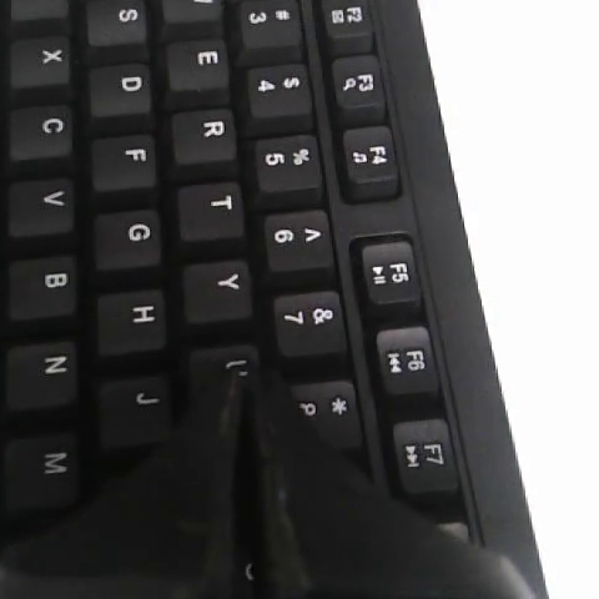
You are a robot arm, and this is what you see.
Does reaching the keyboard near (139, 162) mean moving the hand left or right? left
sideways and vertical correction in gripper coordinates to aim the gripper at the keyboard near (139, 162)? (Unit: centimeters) left 2.4 centimeters, then up 4.8 centimeters
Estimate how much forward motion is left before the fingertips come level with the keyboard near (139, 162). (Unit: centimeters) 4.3 centimeters
